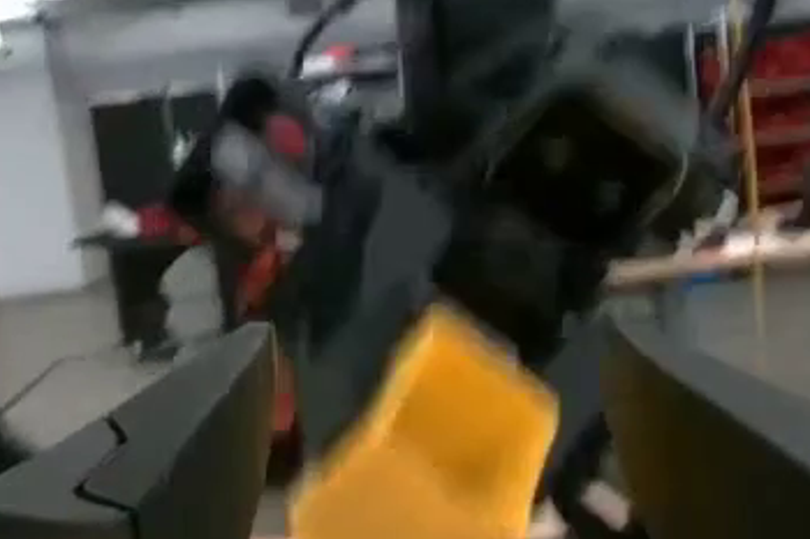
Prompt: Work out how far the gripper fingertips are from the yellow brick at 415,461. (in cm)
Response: It measures 2.3cm.

